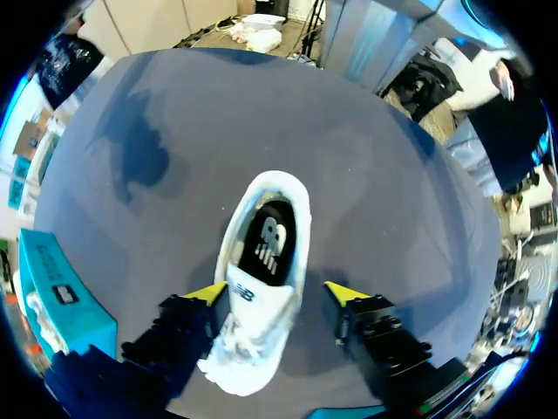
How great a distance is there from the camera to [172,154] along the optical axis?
255 millimetres

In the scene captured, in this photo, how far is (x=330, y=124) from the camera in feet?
0.920

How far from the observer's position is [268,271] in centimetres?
19.6

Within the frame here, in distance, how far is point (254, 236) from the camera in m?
0.204

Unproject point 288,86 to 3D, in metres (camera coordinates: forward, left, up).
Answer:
(0.291, -0.020, 0.242)

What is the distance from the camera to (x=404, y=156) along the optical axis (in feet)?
0.928

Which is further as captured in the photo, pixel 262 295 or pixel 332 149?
pixel 332 149

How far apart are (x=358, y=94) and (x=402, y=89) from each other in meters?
1.841

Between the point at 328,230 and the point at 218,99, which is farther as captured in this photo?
the point at 218,99

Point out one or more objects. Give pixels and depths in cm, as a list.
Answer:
- insole (269, 237): 20.3 cm

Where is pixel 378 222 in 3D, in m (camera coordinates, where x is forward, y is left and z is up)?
(0.256, -0.157, -0.013)

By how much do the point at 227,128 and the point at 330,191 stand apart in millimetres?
188

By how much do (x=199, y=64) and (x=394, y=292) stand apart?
0.614 m

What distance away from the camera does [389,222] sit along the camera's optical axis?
0.844 feet

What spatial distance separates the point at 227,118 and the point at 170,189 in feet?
0.486

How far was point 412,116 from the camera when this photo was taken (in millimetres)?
1257

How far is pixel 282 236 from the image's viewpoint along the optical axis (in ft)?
0.657

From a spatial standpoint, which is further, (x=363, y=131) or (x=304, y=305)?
(x=363, y=131)
